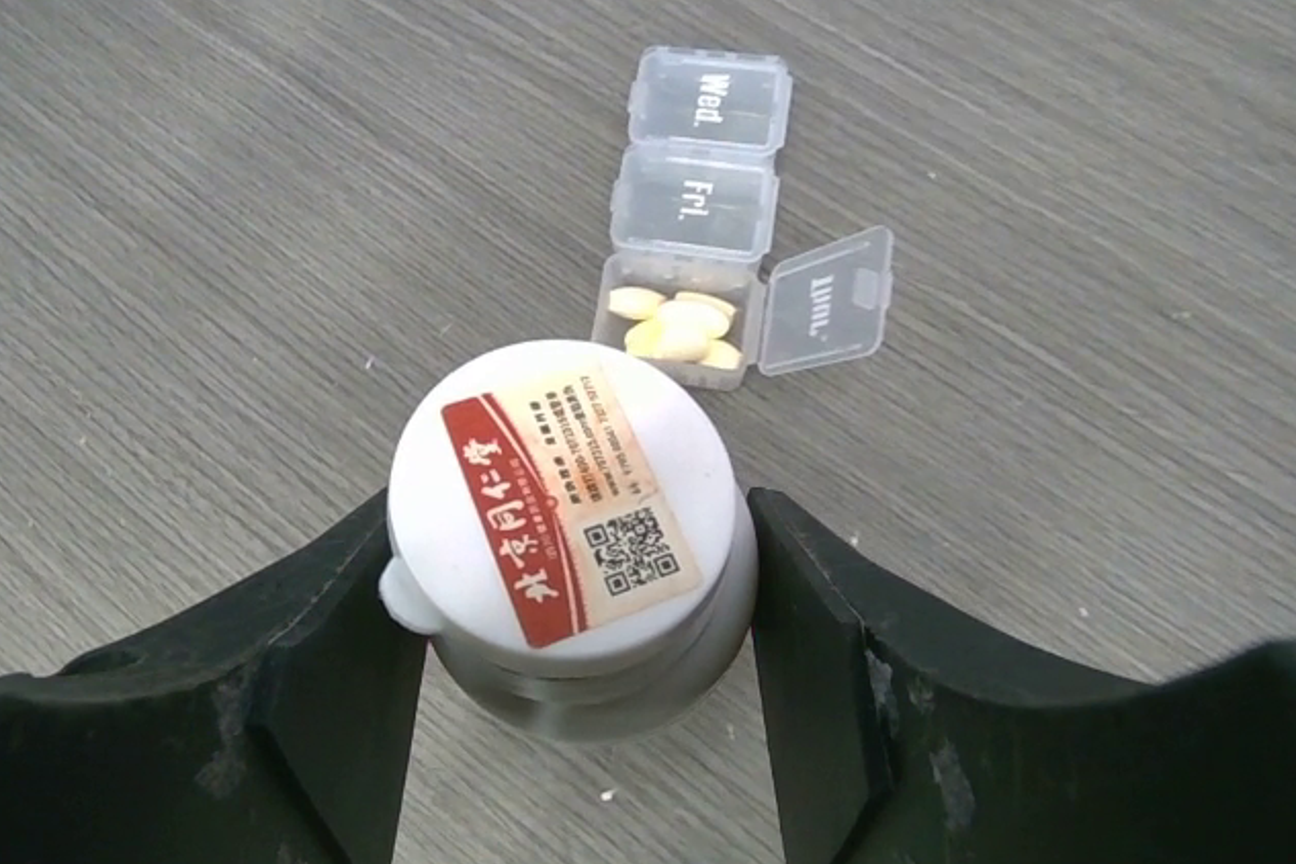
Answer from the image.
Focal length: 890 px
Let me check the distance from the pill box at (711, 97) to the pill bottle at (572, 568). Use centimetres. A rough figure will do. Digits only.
17
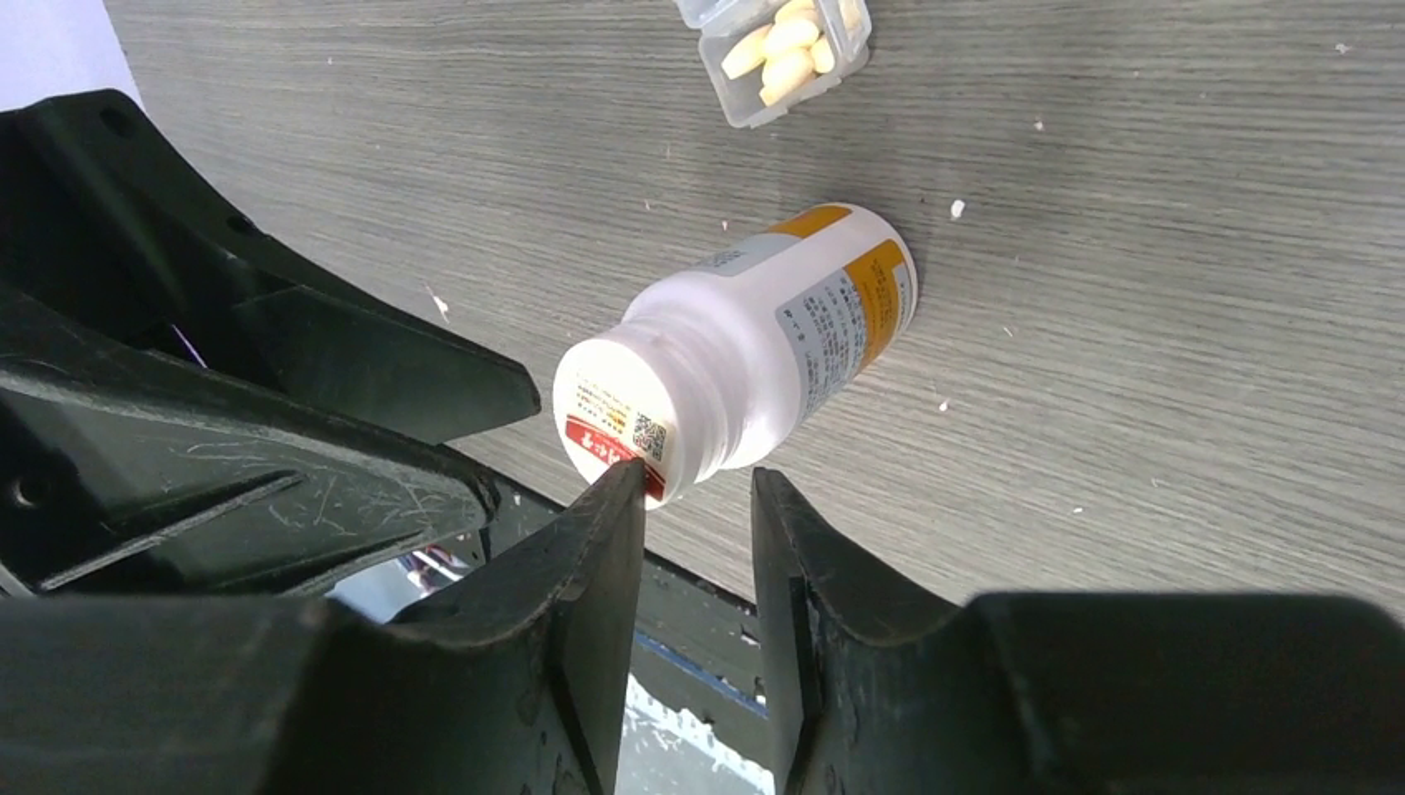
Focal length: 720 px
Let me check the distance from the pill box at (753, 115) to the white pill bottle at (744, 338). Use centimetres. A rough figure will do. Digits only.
8
